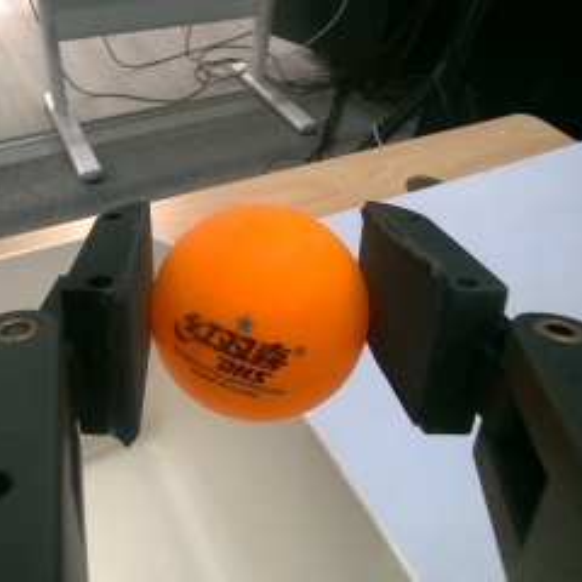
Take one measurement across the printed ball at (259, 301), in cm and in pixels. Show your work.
Actual size ≈ 4.4 cm
Endpoints: (259, 204), (259, 420)
Apparent size = 420 − 204 = 216 px
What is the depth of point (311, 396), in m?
0.106
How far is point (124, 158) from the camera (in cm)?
170.2
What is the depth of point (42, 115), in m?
1.837
